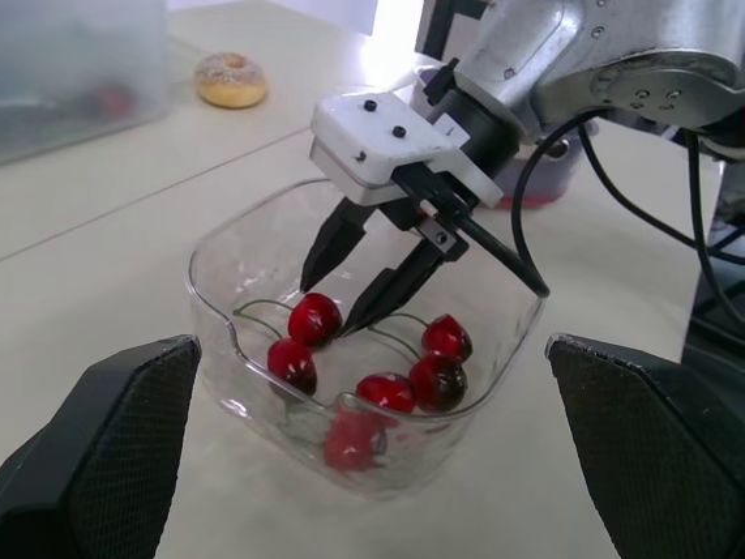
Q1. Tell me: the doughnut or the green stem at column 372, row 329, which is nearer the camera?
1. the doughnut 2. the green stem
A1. 2

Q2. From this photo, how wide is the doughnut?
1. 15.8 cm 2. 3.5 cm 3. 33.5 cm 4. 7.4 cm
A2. 4

